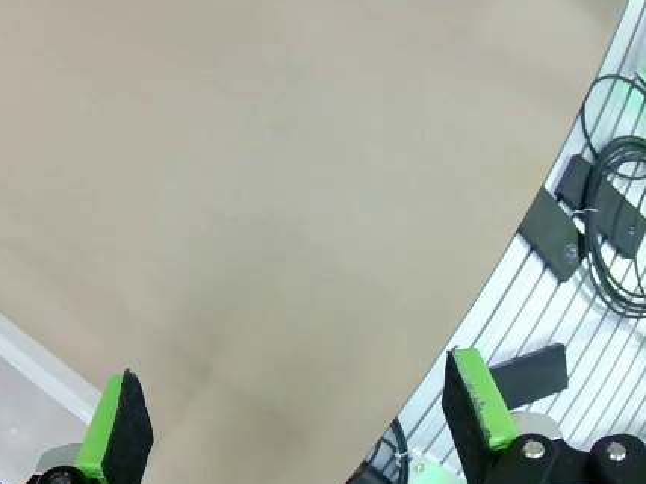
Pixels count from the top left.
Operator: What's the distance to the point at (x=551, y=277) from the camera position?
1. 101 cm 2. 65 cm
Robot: 2
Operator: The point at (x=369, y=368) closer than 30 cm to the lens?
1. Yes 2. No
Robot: 2
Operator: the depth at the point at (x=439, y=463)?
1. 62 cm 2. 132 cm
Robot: 1
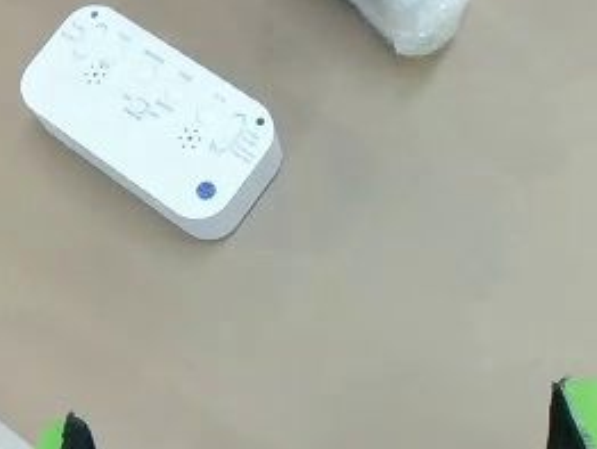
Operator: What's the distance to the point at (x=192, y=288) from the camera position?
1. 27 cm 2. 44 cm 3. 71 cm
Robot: 2
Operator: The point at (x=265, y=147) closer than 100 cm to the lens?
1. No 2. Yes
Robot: 2
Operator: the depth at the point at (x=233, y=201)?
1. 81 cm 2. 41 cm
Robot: 2
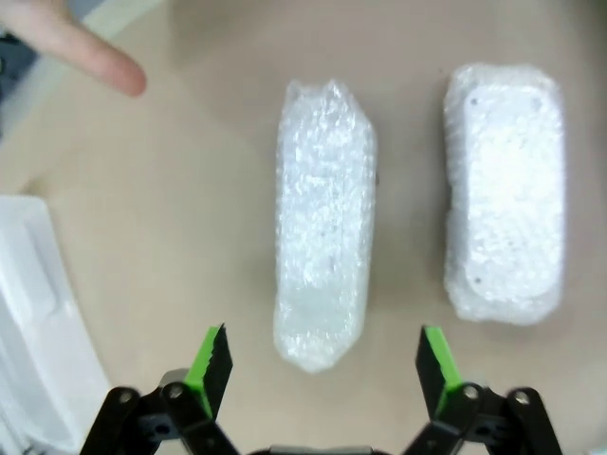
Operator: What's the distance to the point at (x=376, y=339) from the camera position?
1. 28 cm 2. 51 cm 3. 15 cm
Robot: 1
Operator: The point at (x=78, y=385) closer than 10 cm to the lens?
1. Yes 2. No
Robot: 2
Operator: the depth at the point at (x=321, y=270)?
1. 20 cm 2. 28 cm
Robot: 1
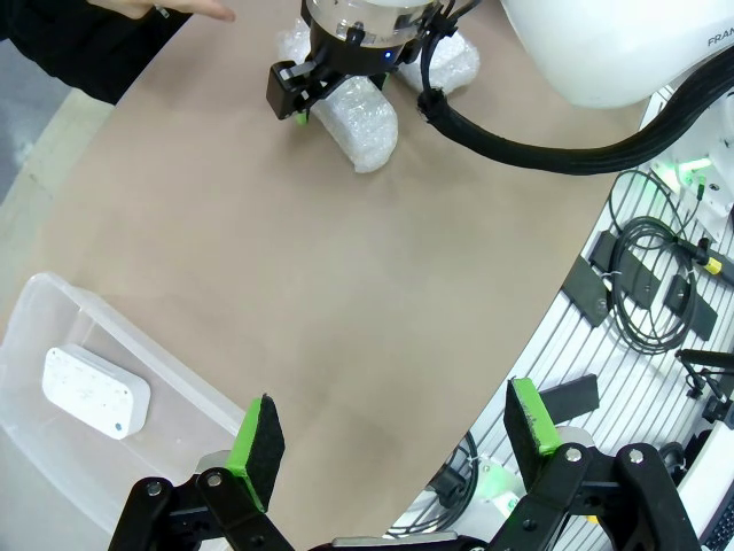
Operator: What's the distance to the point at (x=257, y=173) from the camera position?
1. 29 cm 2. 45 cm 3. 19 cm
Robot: 2
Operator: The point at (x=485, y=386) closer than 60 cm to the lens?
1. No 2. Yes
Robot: 2
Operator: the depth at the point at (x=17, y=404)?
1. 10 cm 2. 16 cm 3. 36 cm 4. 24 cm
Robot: 3
